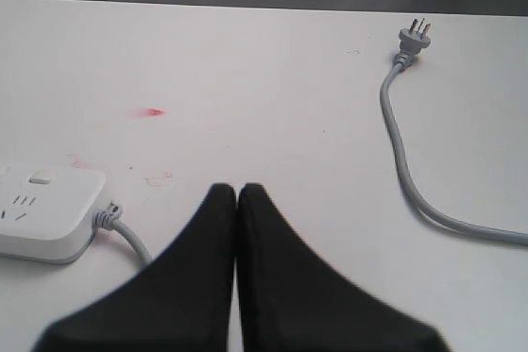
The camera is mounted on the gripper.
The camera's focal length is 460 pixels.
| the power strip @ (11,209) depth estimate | 32 centimeters |
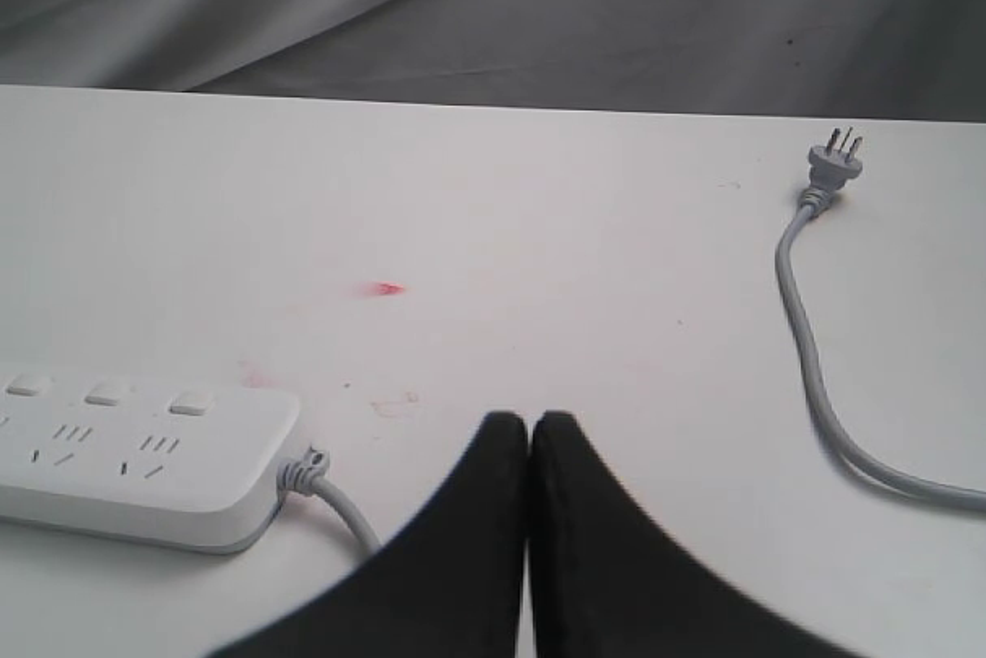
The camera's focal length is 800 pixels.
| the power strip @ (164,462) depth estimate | 32 centimeters |
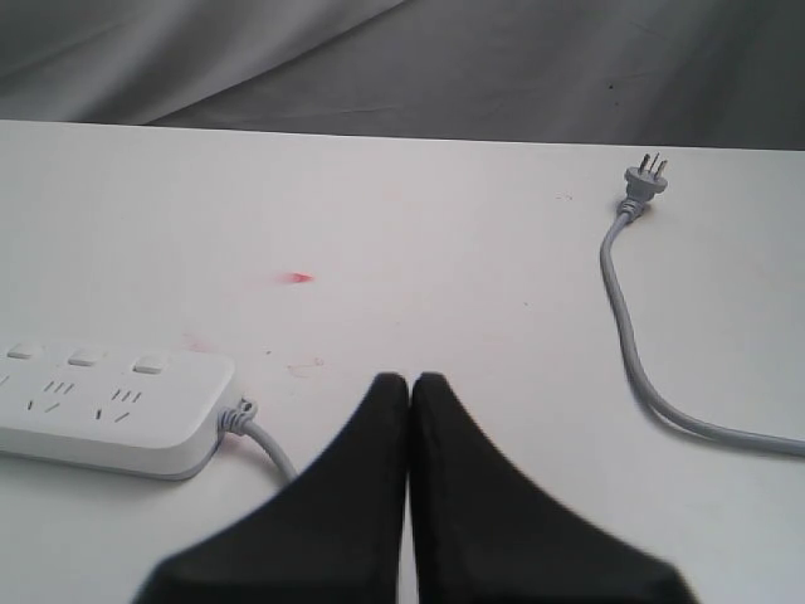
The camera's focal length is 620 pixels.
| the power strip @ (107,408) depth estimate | 32 centimeters |
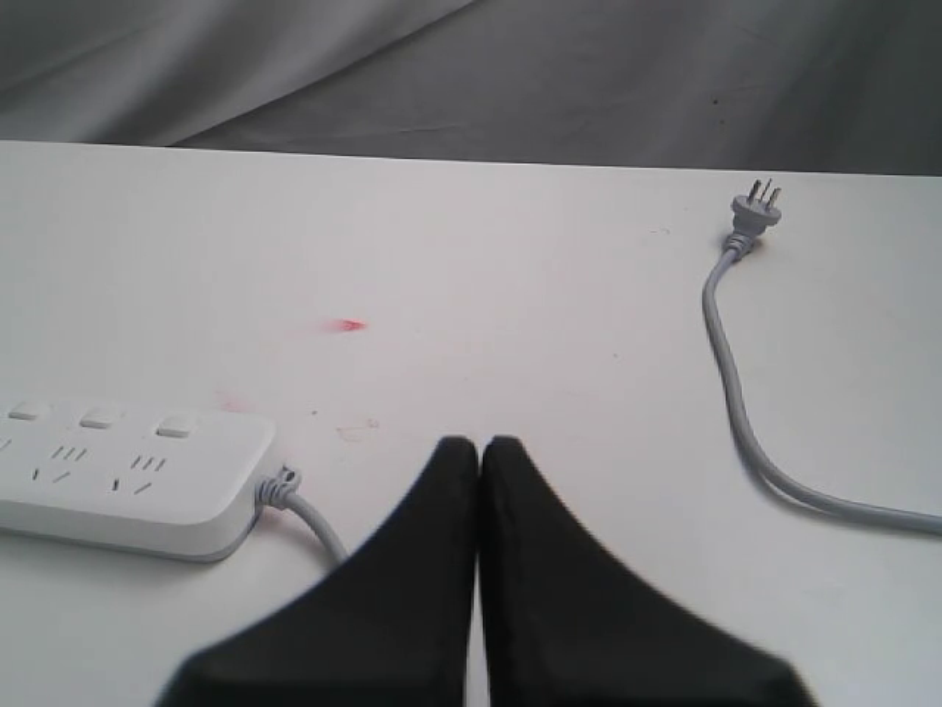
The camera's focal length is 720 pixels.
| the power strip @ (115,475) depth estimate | 33 centimeters |
